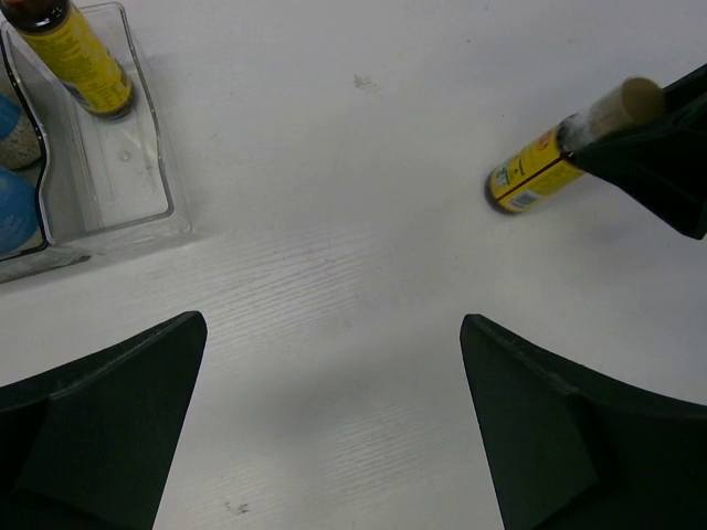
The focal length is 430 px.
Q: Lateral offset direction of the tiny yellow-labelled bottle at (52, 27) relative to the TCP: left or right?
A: My answer: left.
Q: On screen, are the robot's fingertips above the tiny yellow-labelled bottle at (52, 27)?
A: No.
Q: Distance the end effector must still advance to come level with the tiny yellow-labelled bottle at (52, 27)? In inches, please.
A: About 7 inches along the axis.
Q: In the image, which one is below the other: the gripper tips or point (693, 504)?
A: In the image, point (693, 504) is below the gripper tips.
